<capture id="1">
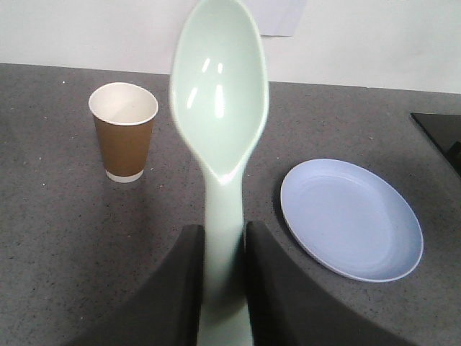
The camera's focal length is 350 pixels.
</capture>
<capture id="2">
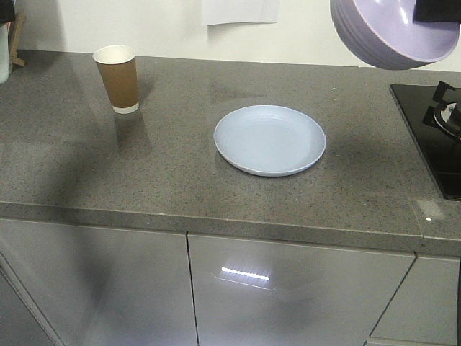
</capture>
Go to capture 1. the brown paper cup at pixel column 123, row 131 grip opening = 78mm
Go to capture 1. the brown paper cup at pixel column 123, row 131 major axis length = 142mm
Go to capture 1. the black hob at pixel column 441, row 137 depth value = 785mm
